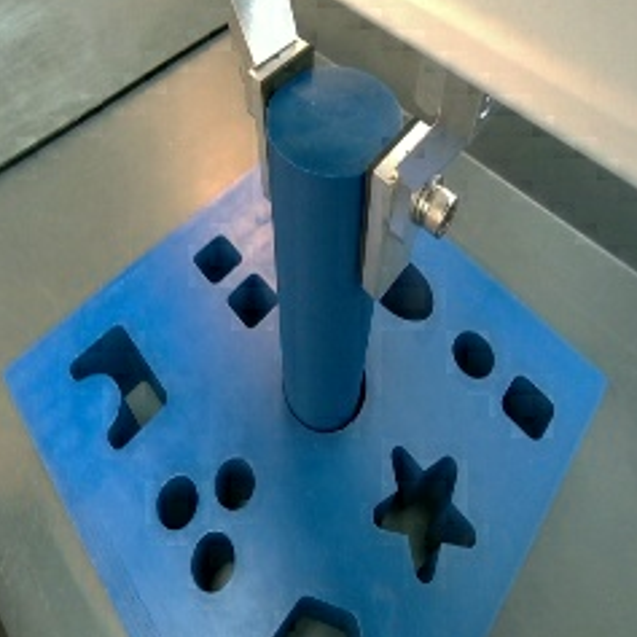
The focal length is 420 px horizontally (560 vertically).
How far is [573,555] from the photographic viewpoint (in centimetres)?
23.3

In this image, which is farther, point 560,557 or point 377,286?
point 560,557

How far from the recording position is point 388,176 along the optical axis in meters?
0.100

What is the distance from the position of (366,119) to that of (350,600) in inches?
5.55

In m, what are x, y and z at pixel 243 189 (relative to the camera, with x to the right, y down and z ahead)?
(-0.050, -0.064, 0.275)

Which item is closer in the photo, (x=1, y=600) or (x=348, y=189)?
(x=348, y=189)

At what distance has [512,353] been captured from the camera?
229 mm

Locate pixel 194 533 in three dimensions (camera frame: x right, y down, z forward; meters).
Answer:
(-0.054, 0.070, 0.181)

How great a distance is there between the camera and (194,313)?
23.1 cm

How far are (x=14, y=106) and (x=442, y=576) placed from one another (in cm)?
41.9

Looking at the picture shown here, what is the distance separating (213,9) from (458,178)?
297mm

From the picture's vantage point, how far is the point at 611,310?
309 mm

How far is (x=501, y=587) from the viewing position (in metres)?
0.178

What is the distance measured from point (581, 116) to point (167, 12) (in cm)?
45.5

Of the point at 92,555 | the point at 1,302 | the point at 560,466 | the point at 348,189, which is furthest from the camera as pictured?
the point at 1,302

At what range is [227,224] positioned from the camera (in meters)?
0.261

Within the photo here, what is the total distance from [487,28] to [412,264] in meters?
0.181

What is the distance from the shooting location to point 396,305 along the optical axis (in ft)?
0.918

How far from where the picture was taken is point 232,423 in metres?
0.204

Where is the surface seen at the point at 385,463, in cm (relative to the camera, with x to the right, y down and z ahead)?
(3.2, 5.1, 19.9)

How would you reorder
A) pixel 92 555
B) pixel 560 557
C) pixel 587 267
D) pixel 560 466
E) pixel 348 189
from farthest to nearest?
pixel 587 267
pixel 560 557
pixel 560 466
pixel 92 555
pixel 348 189

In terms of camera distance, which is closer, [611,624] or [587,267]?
[611,624]

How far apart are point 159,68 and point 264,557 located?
1.265 ft
